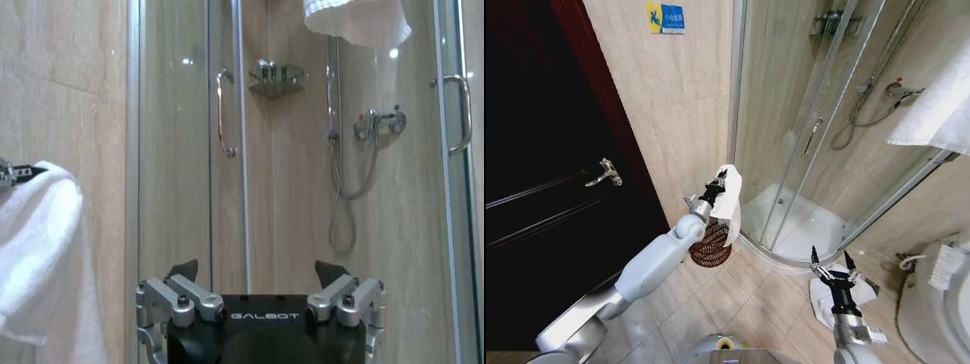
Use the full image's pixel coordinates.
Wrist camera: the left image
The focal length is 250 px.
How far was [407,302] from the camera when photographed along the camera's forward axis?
1.015 meters

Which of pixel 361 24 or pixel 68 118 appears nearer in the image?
pixel 361 24

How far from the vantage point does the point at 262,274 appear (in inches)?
53.95

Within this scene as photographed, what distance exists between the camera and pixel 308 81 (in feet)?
4.513

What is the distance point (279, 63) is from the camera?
1.505 meters

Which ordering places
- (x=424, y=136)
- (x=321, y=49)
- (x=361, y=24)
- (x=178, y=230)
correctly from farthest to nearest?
(x=321, y=49), (x=424, y=136), (x=178, y=230), (x=361, y=24)

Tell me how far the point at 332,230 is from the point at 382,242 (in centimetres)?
22.5

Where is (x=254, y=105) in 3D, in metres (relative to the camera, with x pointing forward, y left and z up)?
(1.409, -0.055, 0.324)

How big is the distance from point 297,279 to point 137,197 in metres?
0.894

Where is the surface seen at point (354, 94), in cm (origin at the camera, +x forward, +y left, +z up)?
(120.5, -53.7, 31.5)

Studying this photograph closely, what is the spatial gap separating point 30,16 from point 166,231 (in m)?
0.564

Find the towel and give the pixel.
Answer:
(43,251)

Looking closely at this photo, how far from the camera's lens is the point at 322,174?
4.216 ft

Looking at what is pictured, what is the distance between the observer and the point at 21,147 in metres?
0.635

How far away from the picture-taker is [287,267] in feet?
4.489

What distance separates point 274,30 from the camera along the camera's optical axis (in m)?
1.543

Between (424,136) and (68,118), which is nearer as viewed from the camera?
(68,118)

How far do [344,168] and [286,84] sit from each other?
471 mm
